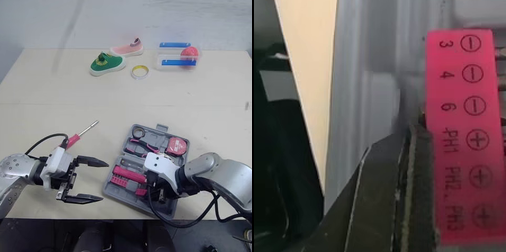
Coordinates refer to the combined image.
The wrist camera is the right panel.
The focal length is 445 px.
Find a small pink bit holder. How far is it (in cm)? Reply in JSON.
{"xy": [463, 101], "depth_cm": 9.7}
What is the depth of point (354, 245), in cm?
6.1
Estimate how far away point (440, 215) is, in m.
0.091
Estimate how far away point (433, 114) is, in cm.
9.7
